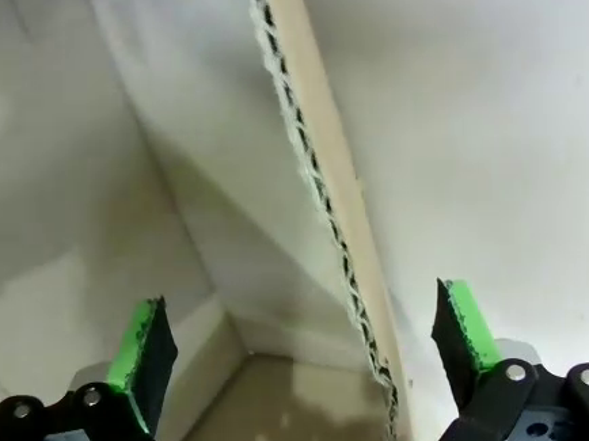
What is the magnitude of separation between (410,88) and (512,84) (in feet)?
0.144

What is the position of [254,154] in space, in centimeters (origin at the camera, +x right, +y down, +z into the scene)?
(-1.8, -3.1, 22.5)

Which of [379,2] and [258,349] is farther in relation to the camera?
[258,349]

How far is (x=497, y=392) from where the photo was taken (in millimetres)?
95

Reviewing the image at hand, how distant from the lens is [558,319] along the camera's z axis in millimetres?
244

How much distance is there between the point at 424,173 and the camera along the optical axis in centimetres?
21.2

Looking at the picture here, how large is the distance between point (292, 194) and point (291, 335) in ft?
0.306

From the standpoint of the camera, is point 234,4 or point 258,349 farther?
point 258,349

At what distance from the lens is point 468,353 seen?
4.55 inches

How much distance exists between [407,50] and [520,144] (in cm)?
6.5

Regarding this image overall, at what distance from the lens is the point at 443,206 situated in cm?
21.9

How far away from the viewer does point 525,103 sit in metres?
0.189

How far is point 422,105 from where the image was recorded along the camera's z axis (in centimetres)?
19.6

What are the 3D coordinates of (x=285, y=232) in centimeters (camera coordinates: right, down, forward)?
(-0.4, 0.6, 24.3)

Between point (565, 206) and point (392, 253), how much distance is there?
0.087m

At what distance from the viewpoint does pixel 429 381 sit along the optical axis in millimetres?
278

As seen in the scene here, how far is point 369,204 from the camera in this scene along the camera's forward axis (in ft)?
0.731

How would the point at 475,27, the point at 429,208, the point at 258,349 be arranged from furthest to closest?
the point at 258,349 > the point at 429,208 > the point at 475,27

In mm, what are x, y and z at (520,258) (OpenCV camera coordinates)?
(112, 20, 227)

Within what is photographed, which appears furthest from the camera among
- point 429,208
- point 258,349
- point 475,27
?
point 258,349

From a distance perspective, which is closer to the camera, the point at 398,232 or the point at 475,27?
the point at 475,27

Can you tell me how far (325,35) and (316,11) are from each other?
0.41 inches

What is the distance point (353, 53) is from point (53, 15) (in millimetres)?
136
